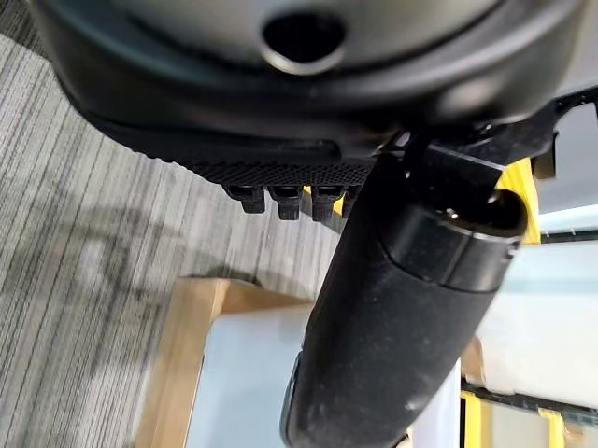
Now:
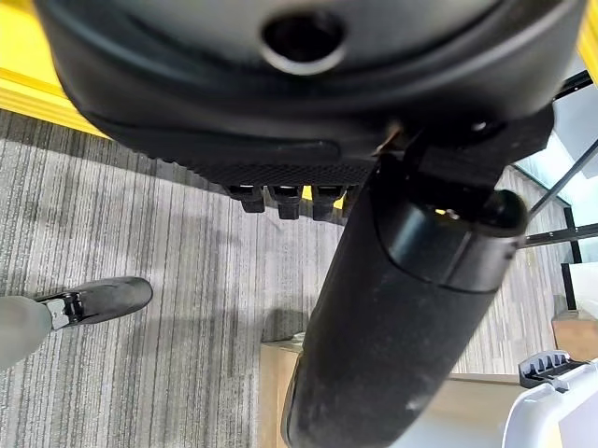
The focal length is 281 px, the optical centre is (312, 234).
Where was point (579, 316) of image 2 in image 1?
hidden
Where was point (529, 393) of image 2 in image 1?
hidden
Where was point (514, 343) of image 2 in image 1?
hidden
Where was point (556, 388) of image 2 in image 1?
hidden
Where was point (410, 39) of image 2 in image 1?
on the gripper
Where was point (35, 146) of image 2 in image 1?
out of view
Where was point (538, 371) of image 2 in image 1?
hidden
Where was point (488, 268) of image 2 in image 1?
on the gripper
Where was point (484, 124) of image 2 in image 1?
on the gripper
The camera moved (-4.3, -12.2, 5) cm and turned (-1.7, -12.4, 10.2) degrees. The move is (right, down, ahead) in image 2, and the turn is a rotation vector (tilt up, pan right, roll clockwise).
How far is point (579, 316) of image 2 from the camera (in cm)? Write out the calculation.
Same point in image 1: hidden, so can't triangulate
Estimated depth ≈ 159.1 cm
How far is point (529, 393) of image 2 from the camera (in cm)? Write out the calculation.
Same point in image 1: hidden, so can't triangulate
Estimated depth ≈ 22.4 cm
